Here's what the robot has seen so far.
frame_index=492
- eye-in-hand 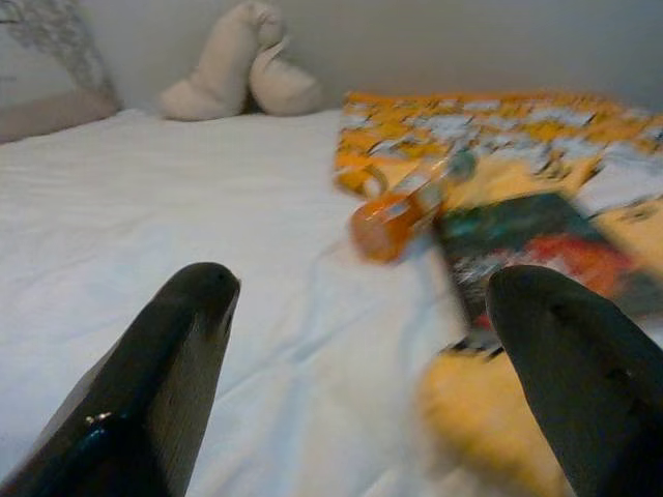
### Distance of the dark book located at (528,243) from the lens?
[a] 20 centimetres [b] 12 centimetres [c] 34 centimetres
[c]

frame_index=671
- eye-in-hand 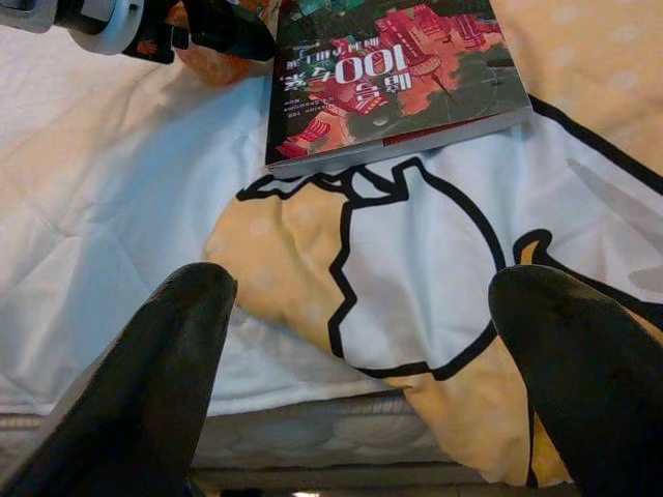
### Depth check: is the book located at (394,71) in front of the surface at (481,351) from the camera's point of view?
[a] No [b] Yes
[a]

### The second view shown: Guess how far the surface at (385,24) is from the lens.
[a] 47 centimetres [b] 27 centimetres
[b]

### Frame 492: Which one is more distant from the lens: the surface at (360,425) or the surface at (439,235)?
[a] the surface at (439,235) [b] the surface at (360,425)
[a]

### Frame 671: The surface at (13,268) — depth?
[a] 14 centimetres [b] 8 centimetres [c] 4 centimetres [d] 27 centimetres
[d]

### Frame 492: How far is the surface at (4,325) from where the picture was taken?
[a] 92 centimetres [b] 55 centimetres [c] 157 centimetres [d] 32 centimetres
[d]

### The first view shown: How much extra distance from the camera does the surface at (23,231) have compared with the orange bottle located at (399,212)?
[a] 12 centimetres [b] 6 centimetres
[a]

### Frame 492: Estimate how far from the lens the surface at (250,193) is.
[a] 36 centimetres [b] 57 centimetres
[b]

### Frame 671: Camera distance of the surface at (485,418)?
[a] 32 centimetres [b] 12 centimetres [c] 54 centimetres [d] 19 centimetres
[d]

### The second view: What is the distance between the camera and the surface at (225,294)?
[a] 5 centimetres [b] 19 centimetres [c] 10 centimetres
[c]

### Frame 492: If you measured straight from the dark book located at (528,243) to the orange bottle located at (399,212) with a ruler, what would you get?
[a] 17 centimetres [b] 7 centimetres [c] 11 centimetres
[c]

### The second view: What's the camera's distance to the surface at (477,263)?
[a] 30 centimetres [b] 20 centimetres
[b]

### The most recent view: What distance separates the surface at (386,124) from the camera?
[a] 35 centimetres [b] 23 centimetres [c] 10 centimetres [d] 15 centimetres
[b]

